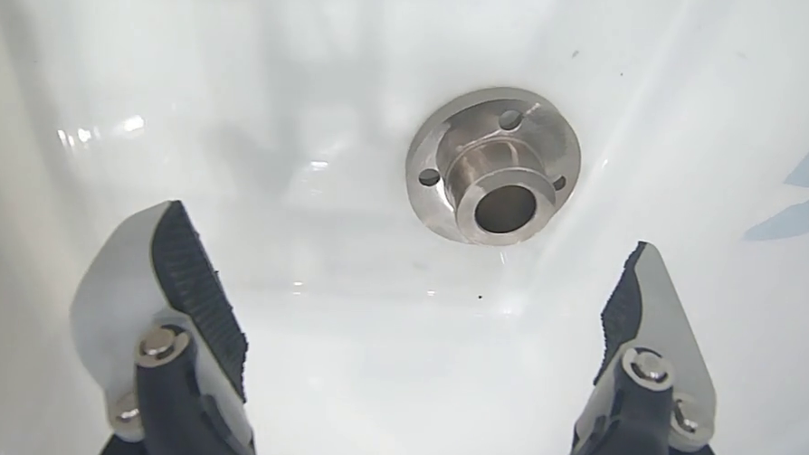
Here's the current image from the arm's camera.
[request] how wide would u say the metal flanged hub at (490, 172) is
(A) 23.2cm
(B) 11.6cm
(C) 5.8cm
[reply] (C)
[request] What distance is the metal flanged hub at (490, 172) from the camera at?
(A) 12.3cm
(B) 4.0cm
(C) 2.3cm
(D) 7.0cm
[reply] (A)
